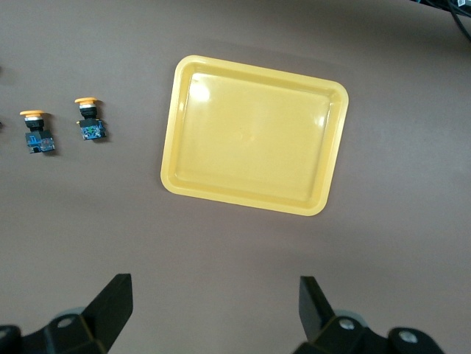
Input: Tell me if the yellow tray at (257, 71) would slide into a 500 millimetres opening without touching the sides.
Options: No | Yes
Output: Yes
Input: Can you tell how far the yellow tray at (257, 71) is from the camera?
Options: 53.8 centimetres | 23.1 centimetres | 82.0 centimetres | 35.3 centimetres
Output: 53.8 centimetres
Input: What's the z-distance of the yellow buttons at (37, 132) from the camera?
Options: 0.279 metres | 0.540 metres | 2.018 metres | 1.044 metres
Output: 0.540 metres
